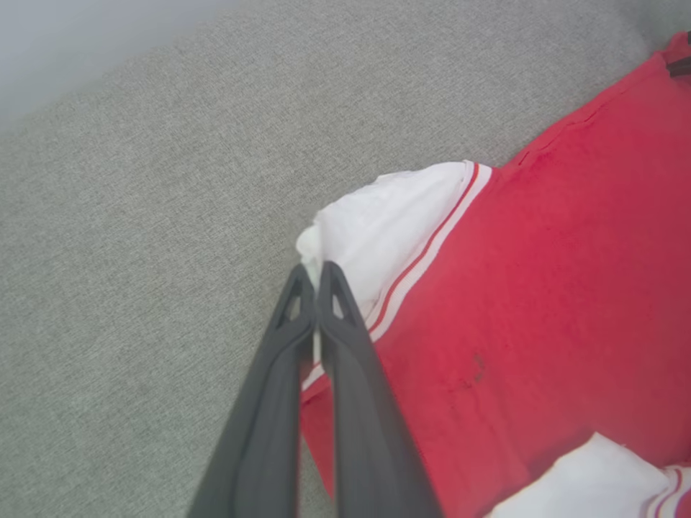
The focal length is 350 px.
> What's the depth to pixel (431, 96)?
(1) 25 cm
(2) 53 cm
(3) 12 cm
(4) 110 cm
(1)
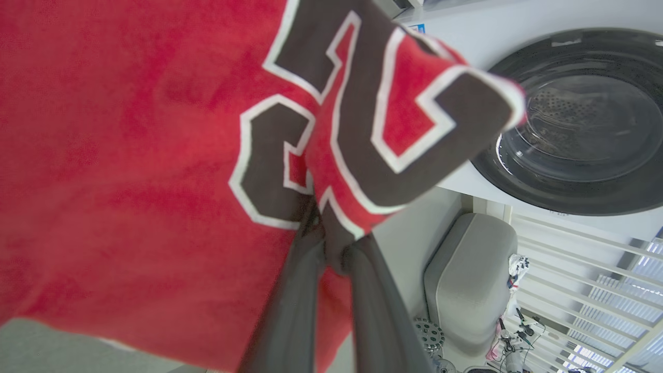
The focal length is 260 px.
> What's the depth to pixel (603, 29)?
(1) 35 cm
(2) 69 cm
(1)
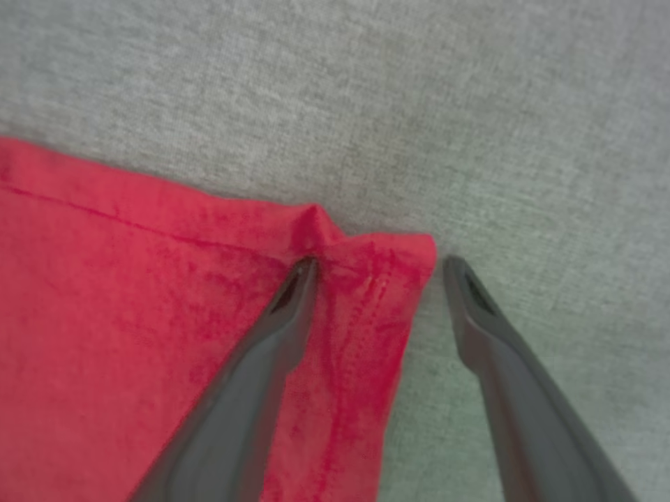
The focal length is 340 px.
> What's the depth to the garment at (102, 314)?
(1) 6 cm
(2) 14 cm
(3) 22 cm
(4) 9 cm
(4)
